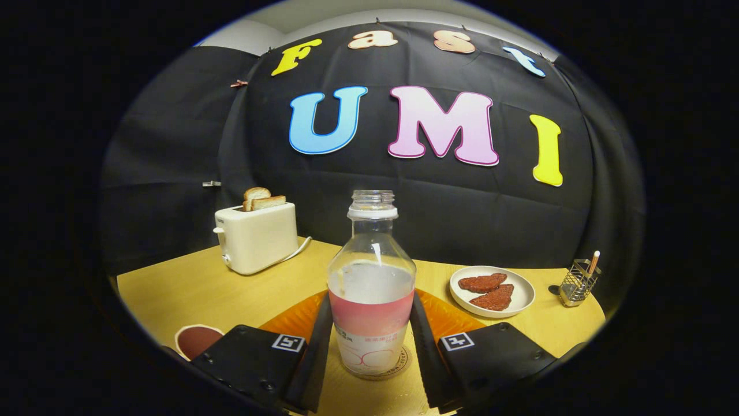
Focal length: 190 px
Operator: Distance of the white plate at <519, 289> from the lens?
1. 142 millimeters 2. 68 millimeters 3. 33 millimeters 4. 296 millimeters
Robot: 4.
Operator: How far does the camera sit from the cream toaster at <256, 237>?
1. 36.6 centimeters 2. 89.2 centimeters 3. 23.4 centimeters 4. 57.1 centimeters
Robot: 1.
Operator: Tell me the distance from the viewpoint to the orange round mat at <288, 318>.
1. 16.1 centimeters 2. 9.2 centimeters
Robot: 2.
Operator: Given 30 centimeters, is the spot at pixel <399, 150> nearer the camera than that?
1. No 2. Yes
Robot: 1.
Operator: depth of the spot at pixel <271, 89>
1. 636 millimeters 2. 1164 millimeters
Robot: 1.
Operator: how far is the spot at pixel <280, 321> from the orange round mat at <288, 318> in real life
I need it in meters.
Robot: 0.007 meters
